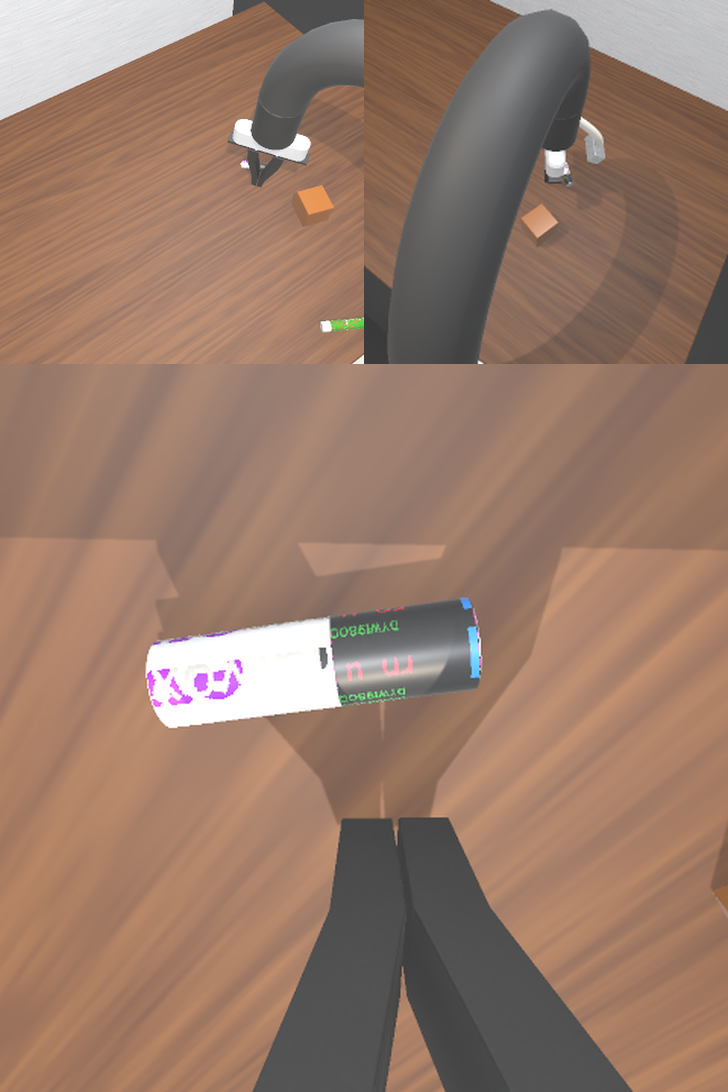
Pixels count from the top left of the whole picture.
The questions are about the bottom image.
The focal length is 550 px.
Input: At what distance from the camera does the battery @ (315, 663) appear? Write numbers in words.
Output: Eight centimetres
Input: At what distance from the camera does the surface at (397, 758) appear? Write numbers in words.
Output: Ten centimetres
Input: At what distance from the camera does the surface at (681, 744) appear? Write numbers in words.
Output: Ten centimetres
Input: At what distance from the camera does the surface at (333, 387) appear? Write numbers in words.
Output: Eight centimetres
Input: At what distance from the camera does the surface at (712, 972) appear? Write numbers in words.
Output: Thirteen centimetres
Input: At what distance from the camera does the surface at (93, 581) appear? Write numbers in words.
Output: Nine centimetres
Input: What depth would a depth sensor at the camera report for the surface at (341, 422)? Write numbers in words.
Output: Eight centimetres
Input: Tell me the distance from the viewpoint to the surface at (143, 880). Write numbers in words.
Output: Twelve centimetres
